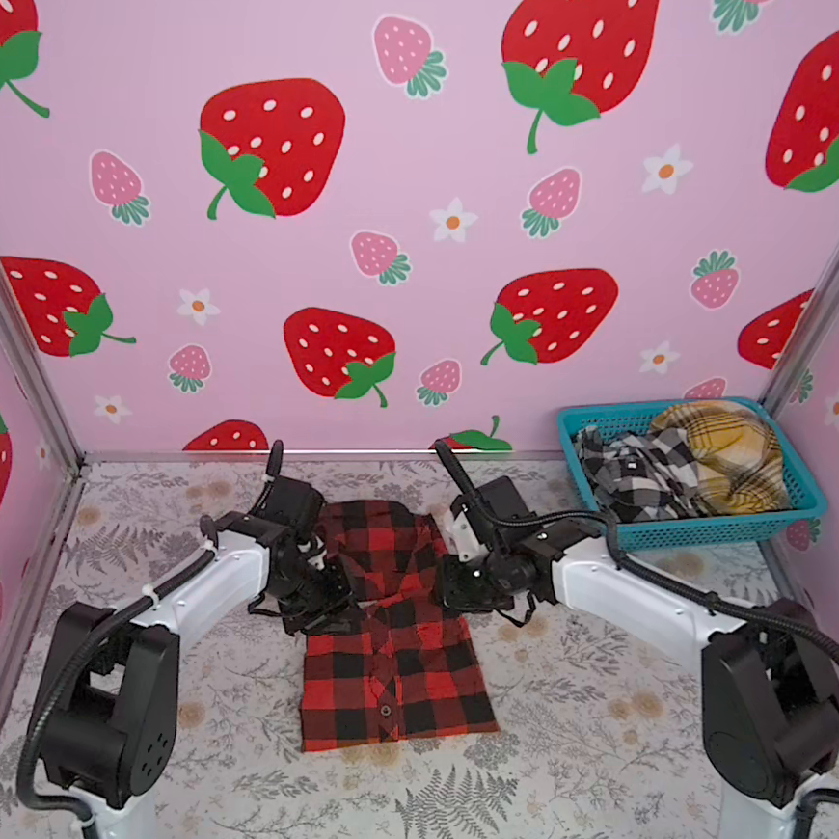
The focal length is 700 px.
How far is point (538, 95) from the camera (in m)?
0.83
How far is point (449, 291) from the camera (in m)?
1.04
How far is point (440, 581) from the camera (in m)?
0.83
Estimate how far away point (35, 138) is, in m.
0.85
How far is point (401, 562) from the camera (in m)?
1.07
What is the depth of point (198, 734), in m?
0.92
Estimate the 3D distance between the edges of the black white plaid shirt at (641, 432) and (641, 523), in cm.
17.9
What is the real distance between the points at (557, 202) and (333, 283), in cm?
32.5
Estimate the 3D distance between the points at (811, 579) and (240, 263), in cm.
98.8
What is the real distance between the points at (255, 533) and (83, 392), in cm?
62.7
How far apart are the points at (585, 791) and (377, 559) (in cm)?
42.9
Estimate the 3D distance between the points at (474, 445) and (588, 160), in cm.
50.3
